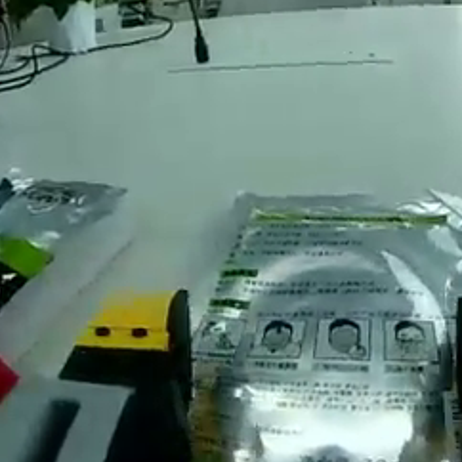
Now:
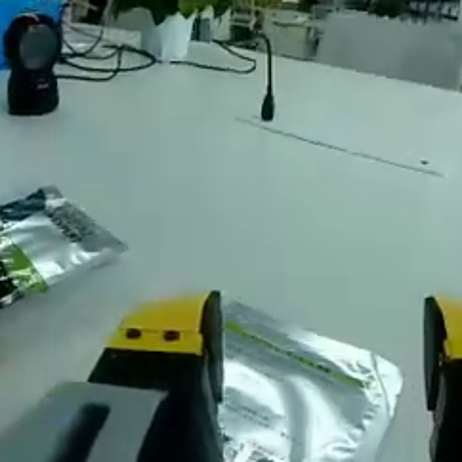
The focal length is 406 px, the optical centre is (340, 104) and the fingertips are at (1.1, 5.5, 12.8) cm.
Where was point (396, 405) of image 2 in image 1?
out of view
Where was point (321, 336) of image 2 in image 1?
[373, 193]
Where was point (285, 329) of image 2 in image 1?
[339, 201]
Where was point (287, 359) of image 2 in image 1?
[352, 224]
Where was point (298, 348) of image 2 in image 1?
[359, 211]
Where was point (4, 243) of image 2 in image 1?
out of view
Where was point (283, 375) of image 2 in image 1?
[354, 238]
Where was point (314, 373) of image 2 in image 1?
[386, 226]
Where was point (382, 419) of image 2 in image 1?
out of view
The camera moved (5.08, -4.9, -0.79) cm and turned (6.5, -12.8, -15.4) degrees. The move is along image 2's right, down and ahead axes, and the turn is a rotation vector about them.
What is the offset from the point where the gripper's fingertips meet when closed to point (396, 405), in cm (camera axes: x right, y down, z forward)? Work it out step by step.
Match in image 1: out of view, so can't triangulate
Estimated depth ~ 15.6 cm
Right of the camera ~ 2.7 cm
Down from the camera ~ 14.7 cm
From the fingertips = (right, down, depth) - fingertips = (2.7, 14.7, 15.6) - (1.1, 5.5, 12.8) = (1.6, 9.2, 2.8) cm
Is that point where the fingertips would close? no
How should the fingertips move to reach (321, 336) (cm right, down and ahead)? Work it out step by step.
Match in image 1: (373, 193)
Lens distortion: significant, but it mostly cancels in the depth
Corrected for the turn = (373, 193) rotated by (-6.5, 12.8, 15.4) degrees = (436, 266)
Shift in x = 436 - 321 = 115 px
Pixels from centre = 436 - 340 = 96 px
Depth = (focal length * move right - pixels from centre * move ahead) / shift = (406 * 5.08 - 96 * (-0.79)) / 115 = (2062.48 - (-75.84)) / 115 = 2138.32 / 115 = 18.6 cm
Right of the camera ~ -1.0 cm
Down from the camera ~ 12.1 cm
From the fingertips = (right, down, depth) - fingertips = (-1.0, 12.1, 18.6) - (1.1, 5.5, 12.8) = (-2.1, 6.6, 5.8) cm
Is that point where the fingertips would close? no
